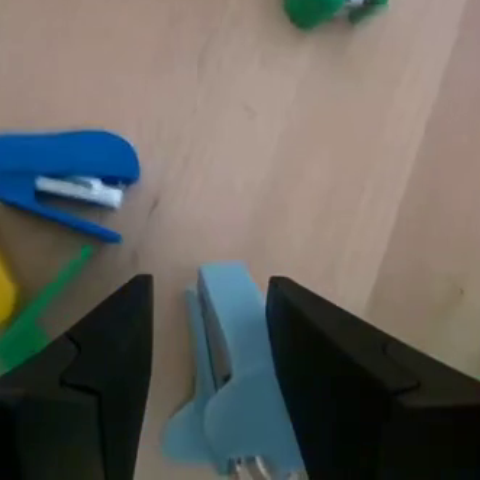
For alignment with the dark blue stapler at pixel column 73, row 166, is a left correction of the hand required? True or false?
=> True
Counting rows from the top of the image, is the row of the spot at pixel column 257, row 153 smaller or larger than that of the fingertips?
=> Smaller
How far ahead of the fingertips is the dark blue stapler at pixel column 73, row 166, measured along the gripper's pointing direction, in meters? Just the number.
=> 0.016
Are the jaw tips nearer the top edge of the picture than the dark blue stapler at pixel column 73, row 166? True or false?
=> False
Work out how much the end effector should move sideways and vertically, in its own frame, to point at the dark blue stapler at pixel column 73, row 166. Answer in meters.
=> left 0.035 / up 0.027
